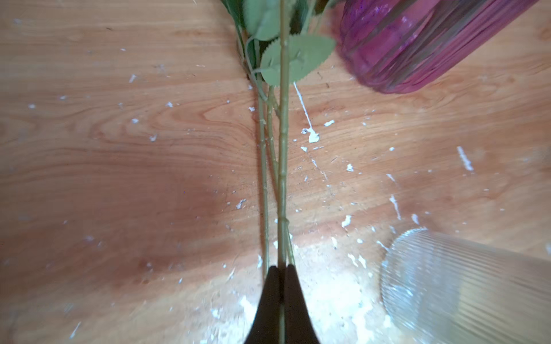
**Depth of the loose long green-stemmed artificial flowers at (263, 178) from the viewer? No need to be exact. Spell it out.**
Sixteen centimetres

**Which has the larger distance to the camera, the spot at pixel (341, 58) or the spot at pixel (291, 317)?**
The spot at pixel (341, 58)

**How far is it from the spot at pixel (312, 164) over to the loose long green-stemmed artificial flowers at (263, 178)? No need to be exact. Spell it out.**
Five centimetres

